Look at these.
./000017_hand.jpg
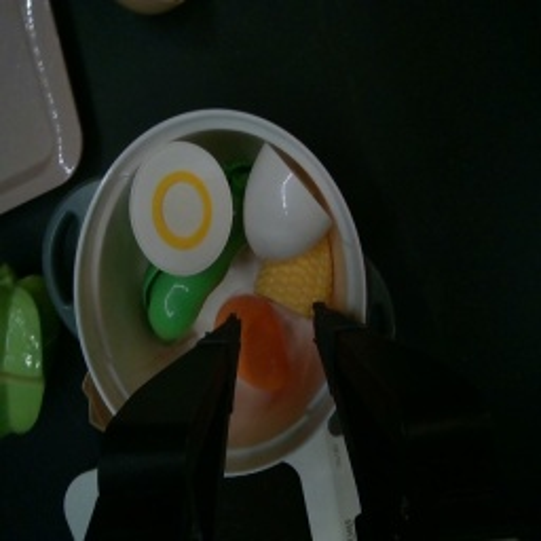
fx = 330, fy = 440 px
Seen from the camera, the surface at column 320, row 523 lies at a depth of 8.0 inches.
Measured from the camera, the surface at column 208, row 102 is 6.5 inches away.
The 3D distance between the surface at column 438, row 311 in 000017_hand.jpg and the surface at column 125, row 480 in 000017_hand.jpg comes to 7.2 inches.
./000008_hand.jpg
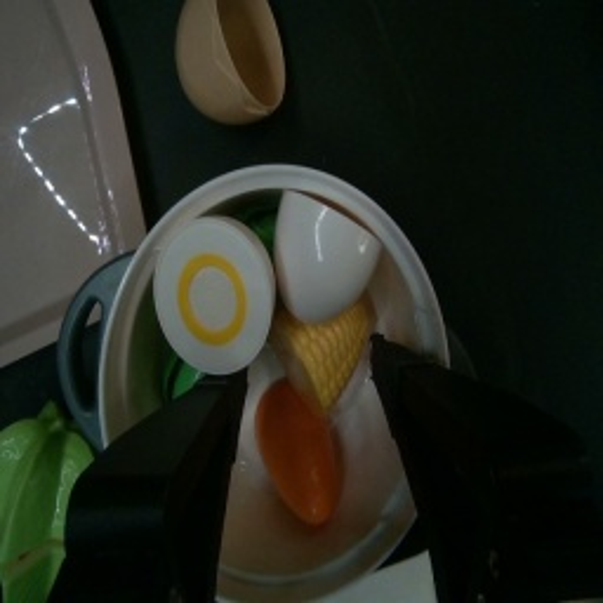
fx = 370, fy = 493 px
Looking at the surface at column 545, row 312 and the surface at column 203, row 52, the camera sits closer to the surface at column 203, row 52.
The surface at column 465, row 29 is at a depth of 6.4 inches.
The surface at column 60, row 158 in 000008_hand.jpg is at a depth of 6.1 inches.
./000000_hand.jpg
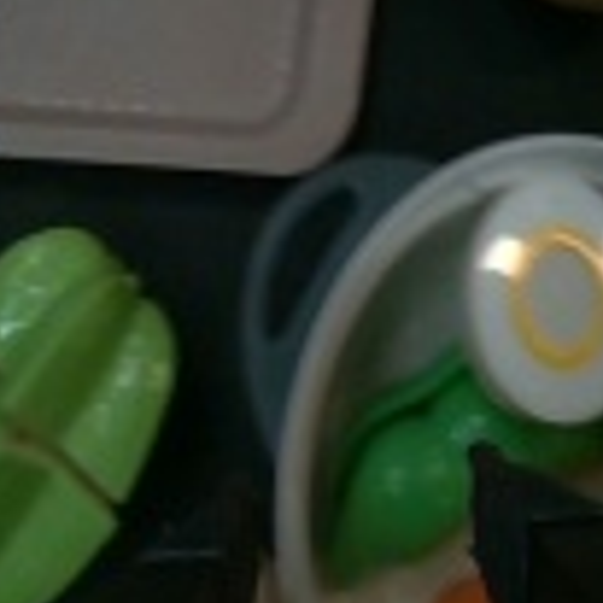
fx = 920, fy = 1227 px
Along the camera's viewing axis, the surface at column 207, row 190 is 9.1 inches out.
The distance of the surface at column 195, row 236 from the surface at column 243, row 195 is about 0.5 inches.
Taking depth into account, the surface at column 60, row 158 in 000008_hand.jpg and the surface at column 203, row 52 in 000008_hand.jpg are 3.0 inches apart.
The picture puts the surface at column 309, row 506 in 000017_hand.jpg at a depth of 7.9 inches.
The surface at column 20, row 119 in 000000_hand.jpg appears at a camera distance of 9.1 inches.
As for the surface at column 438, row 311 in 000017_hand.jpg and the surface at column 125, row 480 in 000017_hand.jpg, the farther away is the surface at column 438, row 311 in 000017_hand.jpg.
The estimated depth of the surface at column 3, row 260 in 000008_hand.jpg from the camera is 6.2 inches.
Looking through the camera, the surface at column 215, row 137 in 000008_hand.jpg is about 6.3 inches away.
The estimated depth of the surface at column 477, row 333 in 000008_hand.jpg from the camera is 7.2 inches.
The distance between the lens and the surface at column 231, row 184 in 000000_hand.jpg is 9.1 inches.
